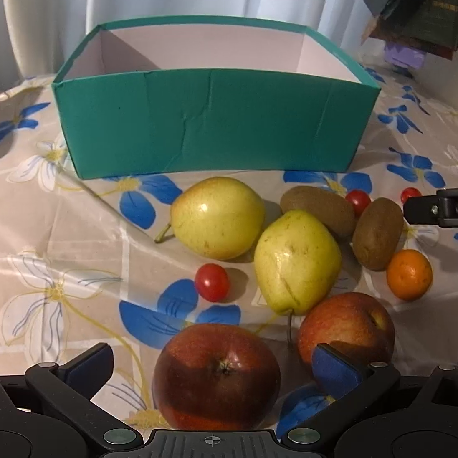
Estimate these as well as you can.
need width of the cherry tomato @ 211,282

2.6cm

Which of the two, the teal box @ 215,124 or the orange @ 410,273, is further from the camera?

the teal box

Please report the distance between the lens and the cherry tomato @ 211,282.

21.2cm

